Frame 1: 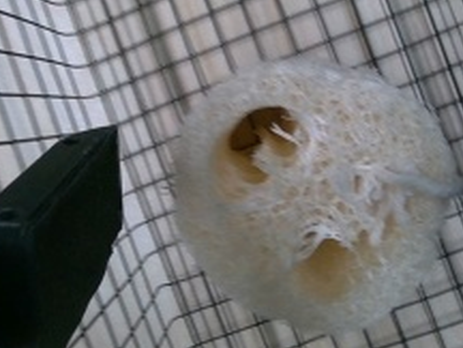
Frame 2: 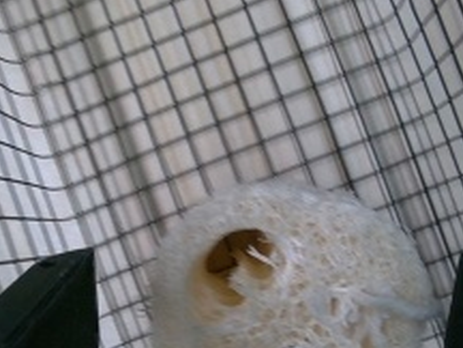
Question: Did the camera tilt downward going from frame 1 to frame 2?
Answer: No

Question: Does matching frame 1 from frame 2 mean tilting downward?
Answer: Yes

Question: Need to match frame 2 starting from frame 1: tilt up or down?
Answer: Up

